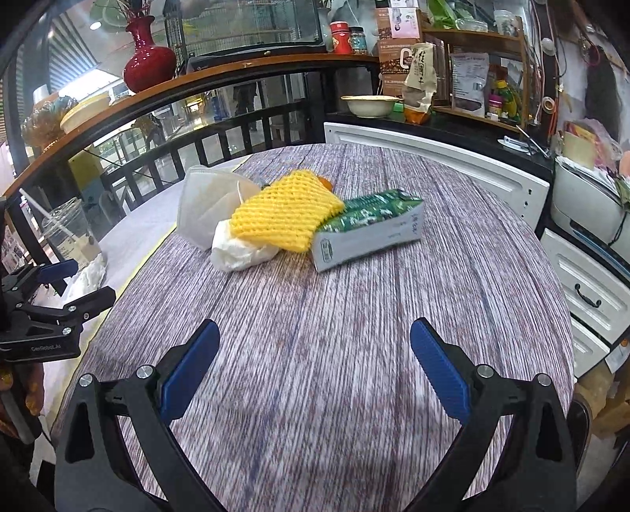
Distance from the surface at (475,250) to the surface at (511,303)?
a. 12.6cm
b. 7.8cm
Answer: b.
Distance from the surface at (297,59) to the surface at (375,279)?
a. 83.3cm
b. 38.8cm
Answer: a.
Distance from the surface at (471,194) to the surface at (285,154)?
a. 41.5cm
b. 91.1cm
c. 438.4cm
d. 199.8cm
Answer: a.
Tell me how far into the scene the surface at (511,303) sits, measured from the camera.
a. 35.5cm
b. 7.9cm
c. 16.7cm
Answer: c.
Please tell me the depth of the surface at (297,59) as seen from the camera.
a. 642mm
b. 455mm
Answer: a.
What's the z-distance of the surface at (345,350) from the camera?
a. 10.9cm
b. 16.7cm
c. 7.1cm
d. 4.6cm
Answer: b.
